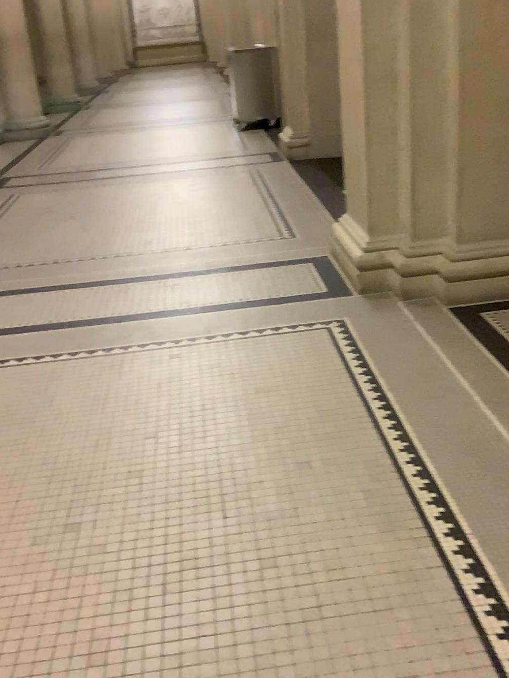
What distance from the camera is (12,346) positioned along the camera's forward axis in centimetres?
398

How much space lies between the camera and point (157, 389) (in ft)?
10.9

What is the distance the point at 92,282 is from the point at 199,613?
122 inches

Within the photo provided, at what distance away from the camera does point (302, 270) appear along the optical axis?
465 centimetres

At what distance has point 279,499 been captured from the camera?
248 centimetres

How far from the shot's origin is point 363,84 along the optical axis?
4.18 m

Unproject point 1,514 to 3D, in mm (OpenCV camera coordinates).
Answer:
(-791, 550, 2556)

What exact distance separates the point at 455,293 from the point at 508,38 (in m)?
1.17

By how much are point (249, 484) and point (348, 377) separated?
84cm

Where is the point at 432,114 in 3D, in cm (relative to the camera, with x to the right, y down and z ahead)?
(84, -106, 383)

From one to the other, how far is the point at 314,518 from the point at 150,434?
83 centimetres

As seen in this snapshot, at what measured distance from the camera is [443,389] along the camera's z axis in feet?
10.1

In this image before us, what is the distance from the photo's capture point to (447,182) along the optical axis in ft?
12.7

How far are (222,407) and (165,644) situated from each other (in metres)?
1.26

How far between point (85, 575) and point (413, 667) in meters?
0.93

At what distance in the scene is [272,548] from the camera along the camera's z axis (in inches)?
88.5

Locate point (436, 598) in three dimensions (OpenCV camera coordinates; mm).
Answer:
(449, 642, 1984)

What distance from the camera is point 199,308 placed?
4.22 m
